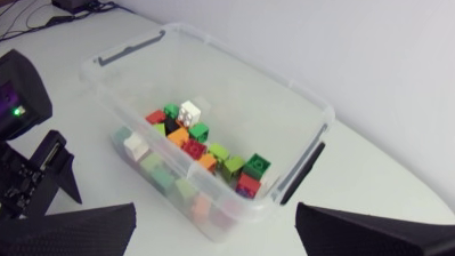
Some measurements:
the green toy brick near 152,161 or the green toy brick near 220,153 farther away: green toy brick near 220,153
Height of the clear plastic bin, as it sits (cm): 17.7
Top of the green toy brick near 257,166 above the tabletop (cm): 4.9
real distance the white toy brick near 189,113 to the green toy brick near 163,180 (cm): 14.1
